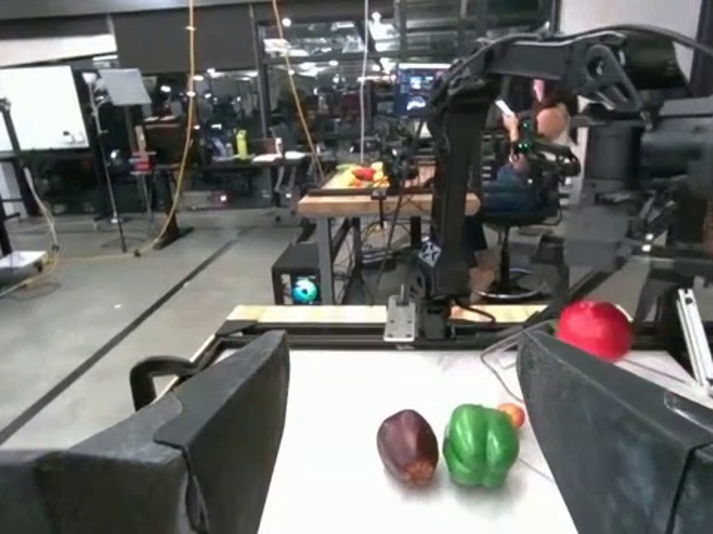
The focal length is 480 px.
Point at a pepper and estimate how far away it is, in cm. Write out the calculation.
Position in the image: (482, 444)
Edges: (480, 407), (480, 485)
Span in the image = 485 − 407 = 78 px
Actual span ≈ 7.8 cm
Depth = focal length × actual span / span in the image = 480 × 7.8 / 78 = 48.0 cm
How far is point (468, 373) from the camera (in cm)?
73.1
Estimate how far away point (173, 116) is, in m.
3.772
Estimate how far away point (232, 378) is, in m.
0.079
